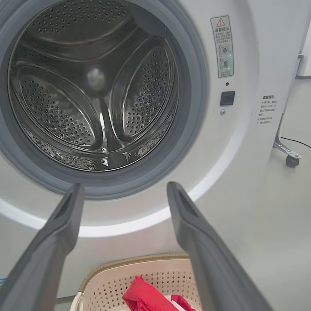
[INFO] depth offset the white washing machine @ (247,181) relative to the surface at (237,16): 13.1 cm.
[INFO] the red clothes @ (148,295) depth value: 38.5 cm.
[INFO] Euclidean distance the surface at (259,227) to the cream basket @ (104,276): 51.4 cm.
